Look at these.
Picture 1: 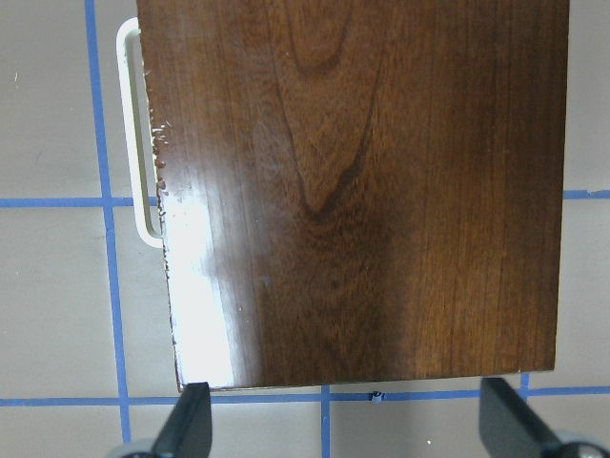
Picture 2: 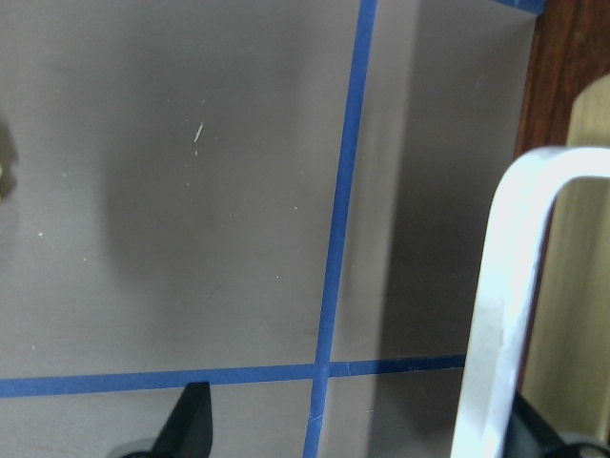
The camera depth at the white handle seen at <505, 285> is 13.0 cm.
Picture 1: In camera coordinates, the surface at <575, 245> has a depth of 52.7 cm.
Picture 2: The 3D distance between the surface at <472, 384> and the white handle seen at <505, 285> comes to 3.3 cm.
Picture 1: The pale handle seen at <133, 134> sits 34.8 cm from the camera.
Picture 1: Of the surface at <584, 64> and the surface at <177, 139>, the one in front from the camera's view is the surface at <177, 139>.
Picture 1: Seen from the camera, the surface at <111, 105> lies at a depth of 47.2 cm.
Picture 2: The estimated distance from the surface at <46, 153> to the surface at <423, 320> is 25.1 cm.
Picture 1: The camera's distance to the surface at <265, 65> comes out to 26.2 cm.
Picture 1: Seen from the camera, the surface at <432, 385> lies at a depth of 53.9 cm.
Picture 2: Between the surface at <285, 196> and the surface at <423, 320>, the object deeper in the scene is the surface at <423, 320>.
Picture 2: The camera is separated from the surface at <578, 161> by 13.4 cm.
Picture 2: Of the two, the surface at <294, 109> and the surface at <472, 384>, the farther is the surface at <294, 109>.
